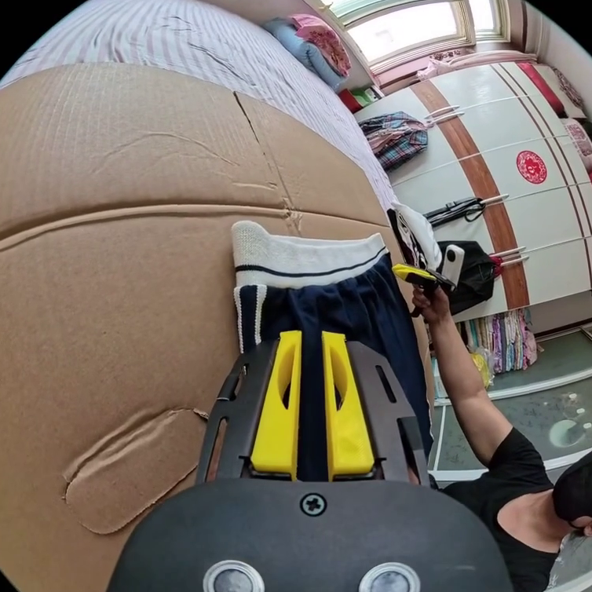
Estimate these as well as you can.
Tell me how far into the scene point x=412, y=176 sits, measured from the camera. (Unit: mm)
Looks like 1974 millimeters.
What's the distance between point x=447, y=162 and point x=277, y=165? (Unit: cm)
About 239.1 centimeters.
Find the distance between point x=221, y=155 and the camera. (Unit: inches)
9.0 inches from the camera.
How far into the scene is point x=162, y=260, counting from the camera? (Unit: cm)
Maybe 15.0 centimeters.
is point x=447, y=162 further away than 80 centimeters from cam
Yes.
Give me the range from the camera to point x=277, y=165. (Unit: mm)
Close to 318 millimeters.
